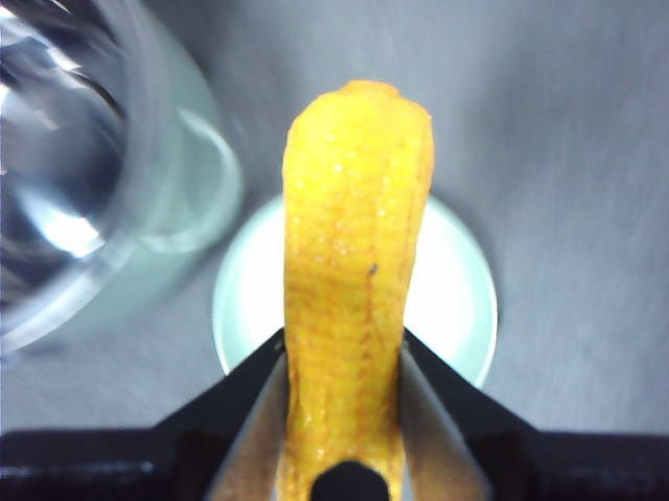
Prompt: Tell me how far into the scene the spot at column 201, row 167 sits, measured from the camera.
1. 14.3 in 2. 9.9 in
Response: 2

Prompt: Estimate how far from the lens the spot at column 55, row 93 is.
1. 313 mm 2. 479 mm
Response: 1

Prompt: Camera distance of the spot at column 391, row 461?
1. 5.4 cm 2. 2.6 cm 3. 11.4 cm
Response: 3

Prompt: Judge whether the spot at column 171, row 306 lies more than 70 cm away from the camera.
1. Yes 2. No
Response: 2

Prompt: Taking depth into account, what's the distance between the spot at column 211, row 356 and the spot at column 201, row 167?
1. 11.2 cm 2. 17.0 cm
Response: 2

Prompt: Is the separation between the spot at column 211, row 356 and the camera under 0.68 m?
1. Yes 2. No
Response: 1

